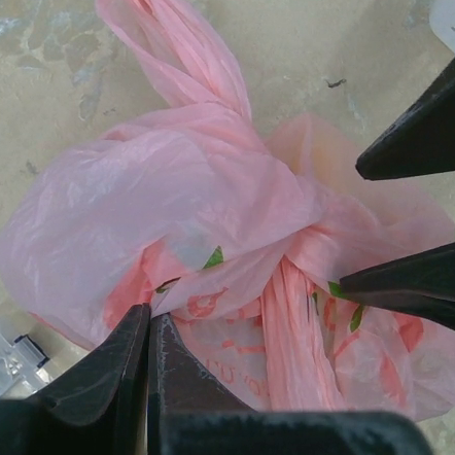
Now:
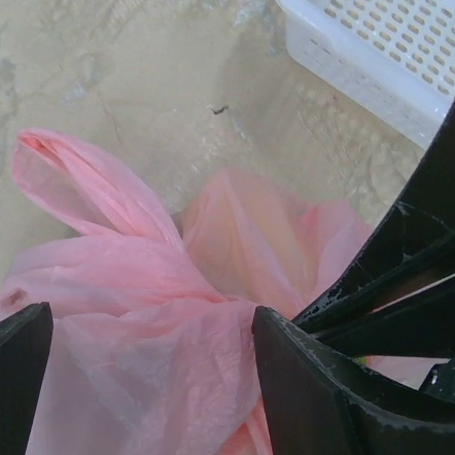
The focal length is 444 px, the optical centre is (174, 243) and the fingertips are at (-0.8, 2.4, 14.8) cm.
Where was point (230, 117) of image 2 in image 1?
[345, 93]
